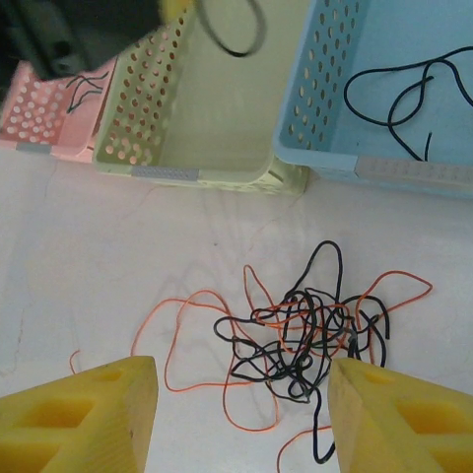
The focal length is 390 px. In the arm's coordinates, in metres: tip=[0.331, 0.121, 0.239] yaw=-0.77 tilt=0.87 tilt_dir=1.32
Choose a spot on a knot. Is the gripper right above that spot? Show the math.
Knot: pixel (304, 334)
Spot straight below the gripper: (400, 351)
Gap right in the picture ≈ -0.072 m
Gap up in the picture ≈ 0.012 m
Picture right, in the arm's axes = (cos(yaw), sin(yaw)) = (cos(-0.77), sin(-0.77)) = (0.718, -0.696)
Picture up, in the arm's axes = (-sin(yaw), cos(yaw)) = (0.696, 0.718)
Move = gap right · picture right + gap up · picture up = -0.072 · (0.718, -0.696) + 0.012 · (0.696, 0.718) = (-0.043, 0.059) m
New position = tip + move = (0.331, 0.121) + (-0.043, 0.059) = (0.288, 0.180) m
Distance to move = √((-0.043)² + 0.059²) = 0.073 m
Lined up (within 0.02 m)? 0.073 ≥ 0.02, so no
